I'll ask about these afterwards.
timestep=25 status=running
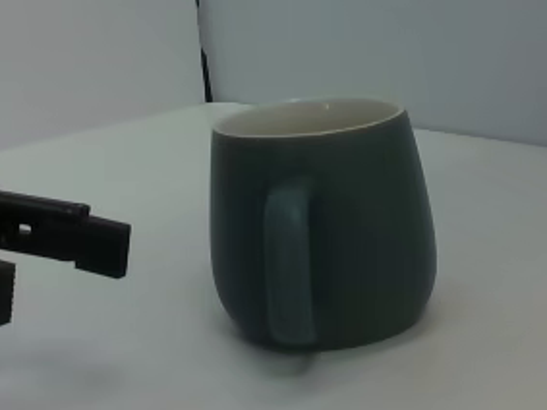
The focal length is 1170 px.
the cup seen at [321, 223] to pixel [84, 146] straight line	51 cm
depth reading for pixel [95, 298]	57 cm
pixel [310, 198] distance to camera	46 cm
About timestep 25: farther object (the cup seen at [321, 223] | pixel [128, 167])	Pixel [128, 167]
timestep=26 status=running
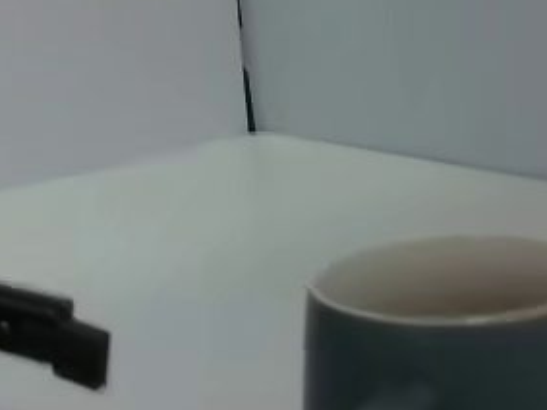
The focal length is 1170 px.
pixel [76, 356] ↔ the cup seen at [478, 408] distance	17 cm
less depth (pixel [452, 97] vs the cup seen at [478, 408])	The cup seen at [478, 408]
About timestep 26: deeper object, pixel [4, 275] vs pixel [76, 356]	Pixel [4, 275]
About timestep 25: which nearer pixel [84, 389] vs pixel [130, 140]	Pixel [84, 389]
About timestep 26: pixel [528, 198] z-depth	75 cm
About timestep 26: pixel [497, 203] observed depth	74 cm
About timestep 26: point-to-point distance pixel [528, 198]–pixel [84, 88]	40 cm
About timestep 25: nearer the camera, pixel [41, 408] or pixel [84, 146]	Pixel [41, 408]
